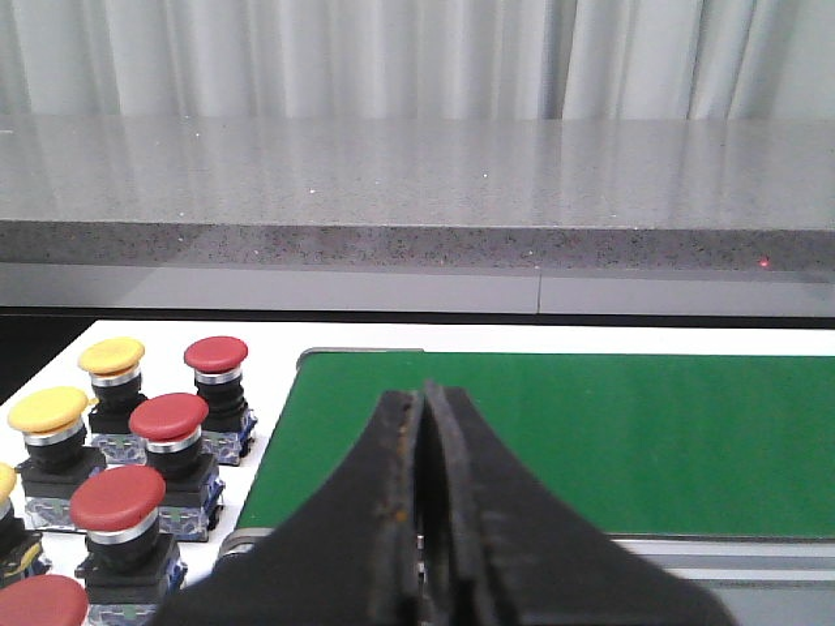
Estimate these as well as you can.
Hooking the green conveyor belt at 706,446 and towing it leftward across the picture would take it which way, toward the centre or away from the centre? toward the centre
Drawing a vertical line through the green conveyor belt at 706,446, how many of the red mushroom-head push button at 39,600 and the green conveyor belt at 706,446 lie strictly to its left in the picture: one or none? one
